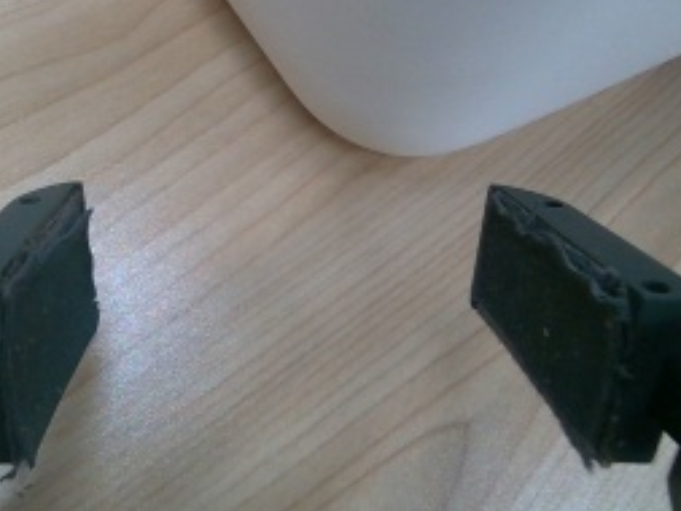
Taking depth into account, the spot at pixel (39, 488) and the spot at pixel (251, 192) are 7.4 cm apart.
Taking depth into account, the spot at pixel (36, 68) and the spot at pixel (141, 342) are 7.1 cm apart.
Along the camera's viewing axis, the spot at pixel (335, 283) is 13.2 cm out.
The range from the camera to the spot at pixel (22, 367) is 7.0 cm.
